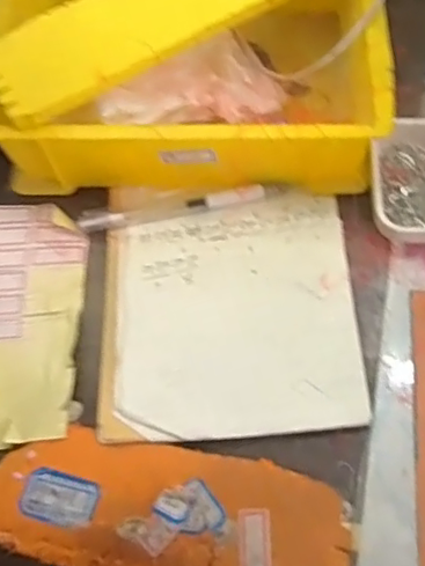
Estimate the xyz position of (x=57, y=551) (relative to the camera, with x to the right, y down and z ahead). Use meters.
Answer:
(-0.077, 0.134, 0.365)

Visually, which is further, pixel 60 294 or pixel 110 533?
pixel 60 294

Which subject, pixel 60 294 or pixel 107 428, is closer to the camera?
pixel 107 428

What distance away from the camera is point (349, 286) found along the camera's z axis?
39.9cm

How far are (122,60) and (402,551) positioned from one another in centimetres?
30.8

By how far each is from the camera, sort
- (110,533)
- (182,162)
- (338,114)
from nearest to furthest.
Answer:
(110,533) → (182,162) → (338,114)

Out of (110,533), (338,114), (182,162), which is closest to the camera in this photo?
(110,533)

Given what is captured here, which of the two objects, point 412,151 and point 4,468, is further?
point 412,151

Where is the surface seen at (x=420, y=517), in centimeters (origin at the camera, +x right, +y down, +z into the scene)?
(11.3, 12.5, 35.9)

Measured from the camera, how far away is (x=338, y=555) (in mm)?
350

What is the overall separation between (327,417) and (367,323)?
64 millimetres

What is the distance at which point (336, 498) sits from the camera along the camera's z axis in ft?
1.187

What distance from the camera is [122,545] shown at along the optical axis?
36.1 centimetres

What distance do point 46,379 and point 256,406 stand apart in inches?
4.73

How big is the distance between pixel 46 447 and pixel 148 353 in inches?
2.78

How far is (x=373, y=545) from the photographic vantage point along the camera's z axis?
0.357 meters

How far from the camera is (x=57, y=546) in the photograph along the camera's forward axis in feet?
1.200

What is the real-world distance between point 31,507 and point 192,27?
0.278 meters

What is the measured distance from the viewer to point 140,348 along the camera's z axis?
0.389 m

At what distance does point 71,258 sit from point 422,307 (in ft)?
0.724

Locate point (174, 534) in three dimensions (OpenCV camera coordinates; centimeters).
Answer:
(-1.8, 12.7, 36.0)

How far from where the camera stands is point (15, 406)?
390 millimetres

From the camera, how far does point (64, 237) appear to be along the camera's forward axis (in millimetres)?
428
